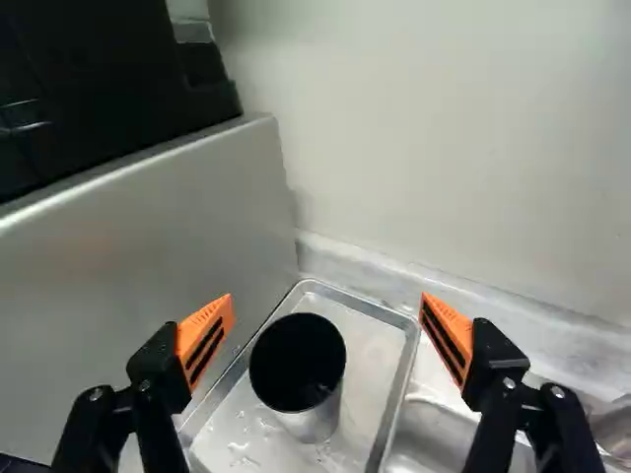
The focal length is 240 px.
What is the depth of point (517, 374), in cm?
10.3
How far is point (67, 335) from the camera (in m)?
0.160
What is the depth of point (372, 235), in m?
0.407
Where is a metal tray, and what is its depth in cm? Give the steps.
Location: (231, 434)
Edges: (230, 366), (393, 426)
Size in the image = √((393 − 230)² + (426 − 366)²) = 174 px
Actual size ≈ 23.7 cm
Depth = focal length × actual size / size in the image = 240 × 23.7 / 174 = 32.7 cm
